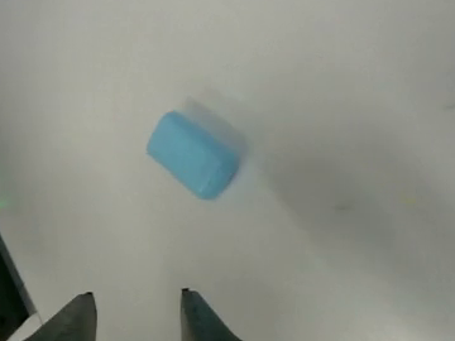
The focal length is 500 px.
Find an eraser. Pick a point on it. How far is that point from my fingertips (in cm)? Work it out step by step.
Where the fingertips would meet: pixel (138, 301), depth ≈ 14.9 cm
Eraser: pixel (182, 145), depth ≈ 22.0 cm
Forward = object depth − fingertip depth = 22.0 − 14.9 = 7.1 cm
Right of the fingertips ≈ 1.7 cm
Down from the fingertips ≈ -5.9 cm
Total distance = √(forward² + right² + down²) = √(7.1² + 1.7² + (-5.9)²) = 9.4 cm
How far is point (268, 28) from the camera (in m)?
0.20
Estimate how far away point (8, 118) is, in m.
0.33
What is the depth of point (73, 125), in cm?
28.7
